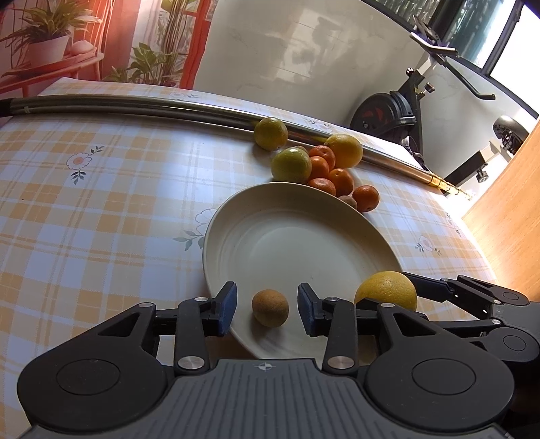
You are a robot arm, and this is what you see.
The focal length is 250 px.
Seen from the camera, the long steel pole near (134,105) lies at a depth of 12 inches.
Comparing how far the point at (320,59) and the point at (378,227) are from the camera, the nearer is the point at (378,227).
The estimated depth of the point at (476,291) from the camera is 6 inches.
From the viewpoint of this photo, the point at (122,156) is 10 inches away.
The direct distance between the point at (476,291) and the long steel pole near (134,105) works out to 18 inches.
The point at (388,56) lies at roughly 48 inches from the camera.
